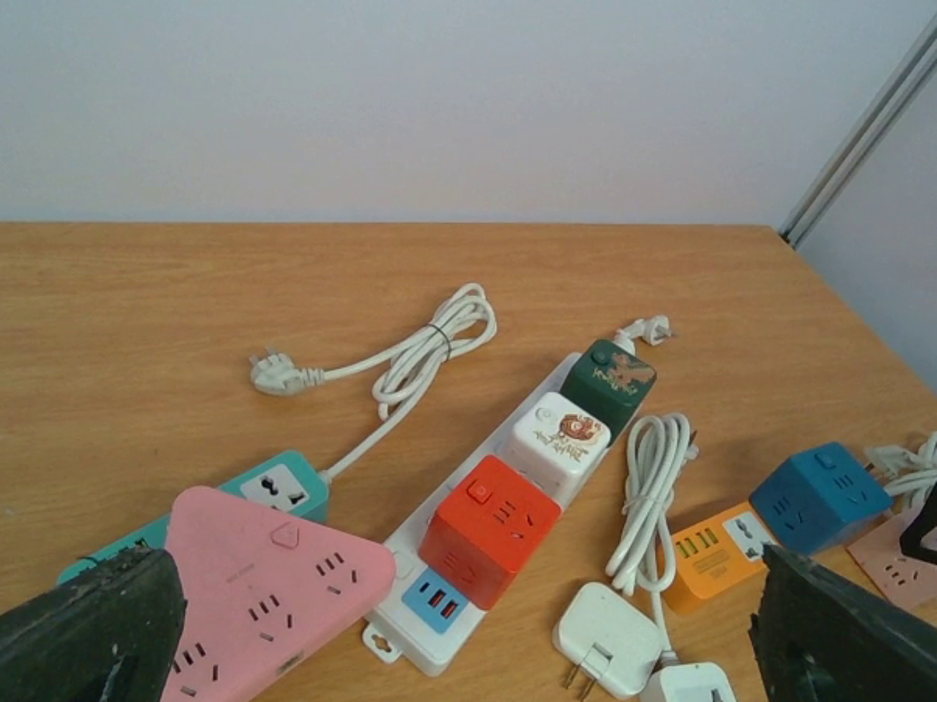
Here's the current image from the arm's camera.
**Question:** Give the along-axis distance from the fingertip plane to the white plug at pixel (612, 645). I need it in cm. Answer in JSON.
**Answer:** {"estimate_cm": 20.9}

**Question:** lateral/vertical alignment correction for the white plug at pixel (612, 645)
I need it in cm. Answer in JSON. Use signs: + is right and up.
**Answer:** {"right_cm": 9.6, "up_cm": -26.5}

